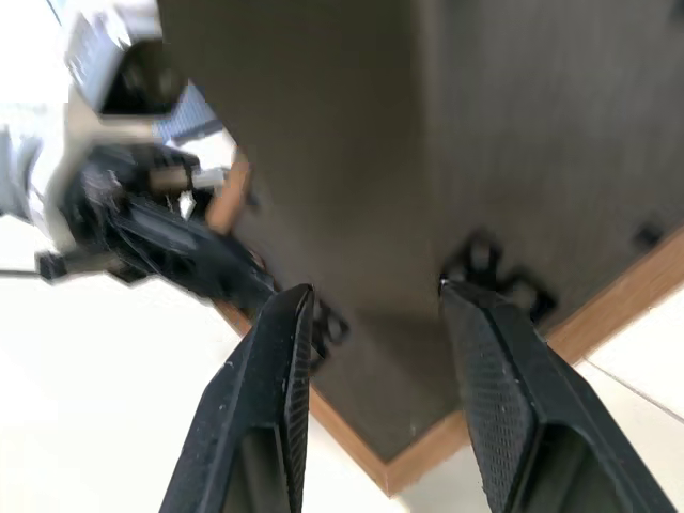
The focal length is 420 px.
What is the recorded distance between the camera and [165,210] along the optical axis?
0.154 metres

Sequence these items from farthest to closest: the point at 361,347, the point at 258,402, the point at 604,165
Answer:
the point at 361,347 → the point at 604,165 → the point at 258,402

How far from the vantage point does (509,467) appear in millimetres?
64

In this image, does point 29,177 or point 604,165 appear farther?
point 29,177

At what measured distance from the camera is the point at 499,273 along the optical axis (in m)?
0.097

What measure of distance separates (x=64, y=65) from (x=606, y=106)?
171mm

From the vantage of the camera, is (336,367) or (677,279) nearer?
(677,279)

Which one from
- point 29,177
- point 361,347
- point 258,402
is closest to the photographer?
point 258,402

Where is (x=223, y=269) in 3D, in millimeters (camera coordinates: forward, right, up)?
(142, -38, -5)

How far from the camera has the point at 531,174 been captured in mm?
92

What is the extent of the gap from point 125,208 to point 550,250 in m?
0.140

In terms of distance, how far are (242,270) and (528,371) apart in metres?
0.099

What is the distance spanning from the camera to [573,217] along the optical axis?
0.294ft

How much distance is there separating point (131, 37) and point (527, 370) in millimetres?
150

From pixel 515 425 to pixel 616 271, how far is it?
51mm

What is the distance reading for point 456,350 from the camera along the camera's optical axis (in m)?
0.088

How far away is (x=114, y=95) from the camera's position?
0.493ft

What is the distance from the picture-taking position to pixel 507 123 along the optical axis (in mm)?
91

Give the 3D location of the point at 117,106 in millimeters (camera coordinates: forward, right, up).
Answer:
(155, -81, 55)

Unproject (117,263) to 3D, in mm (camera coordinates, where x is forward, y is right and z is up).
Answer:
(164, -86, -3)

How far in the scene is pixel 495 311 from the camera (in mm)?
77

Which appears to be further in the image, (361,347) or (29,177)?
(29,177)

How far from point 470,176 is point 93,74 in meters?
0.133
